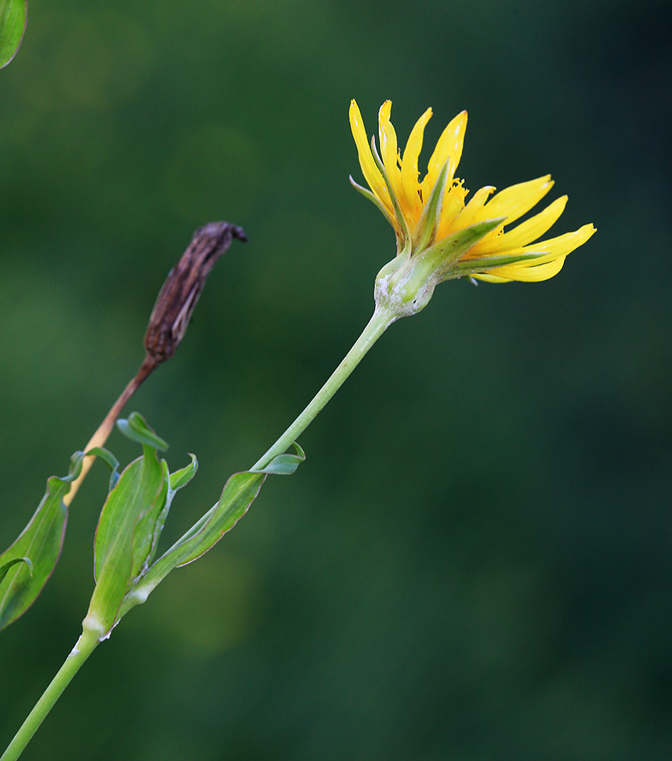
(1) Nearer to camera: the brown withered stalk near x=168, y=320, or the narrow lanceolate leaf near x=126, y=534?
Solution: the narrow lanceolate leaf
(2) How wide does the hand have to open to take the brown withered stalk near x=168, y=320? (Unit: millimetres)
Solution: 6 mm
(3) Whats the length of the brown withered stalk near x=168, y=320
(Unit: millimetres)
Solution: 55 mm
